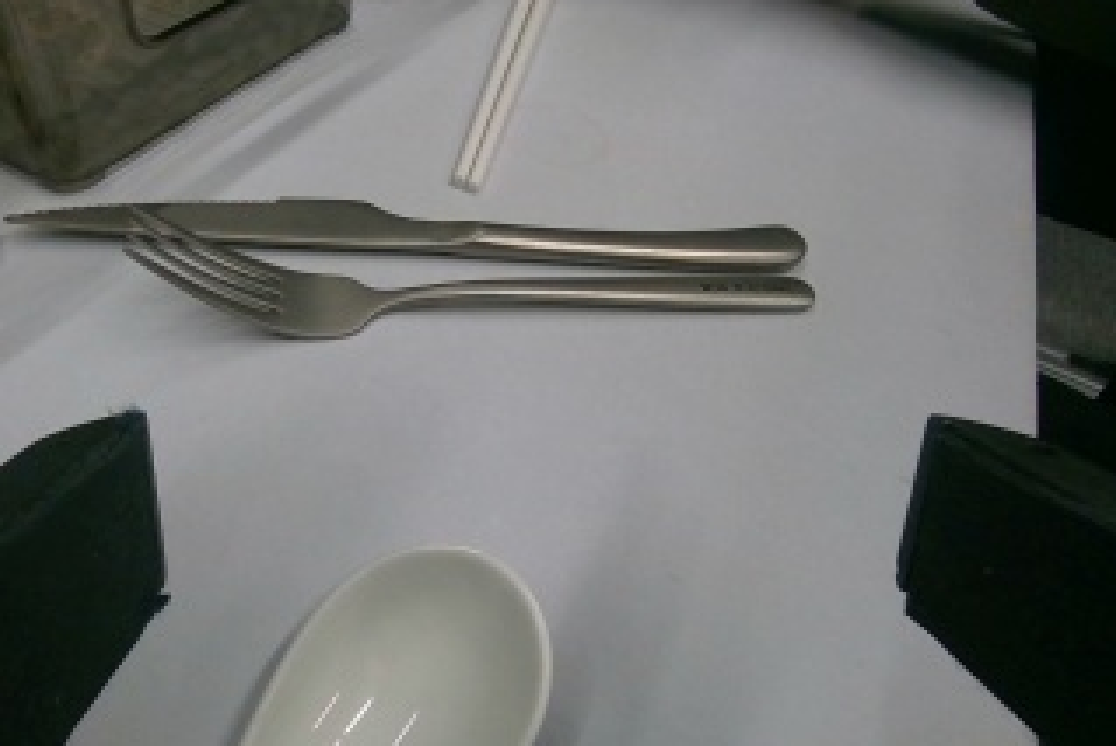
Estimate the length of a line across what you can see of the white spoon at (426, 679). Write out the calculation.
Physical size: about 4.9 cm
Opposite edges: (274, 679), (547, 679)
Size in pixels = 547 - 274 = 273 px
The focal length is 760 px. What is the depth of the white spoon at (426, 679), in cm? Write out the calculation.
Distance = focal length * physical size / size in pixels = 760 * 4.9 / 273 = 13.6 cm
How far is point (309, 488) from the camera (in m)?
0.168
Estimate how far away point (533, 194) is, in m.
0.251
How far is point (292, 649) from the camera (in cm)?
14.0
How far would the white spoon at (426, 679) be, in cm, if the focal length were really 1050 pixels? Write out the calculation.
Distance = focal length * physical size / size in pixels = 1050 * 4.9 / 273 = 18.8 cm
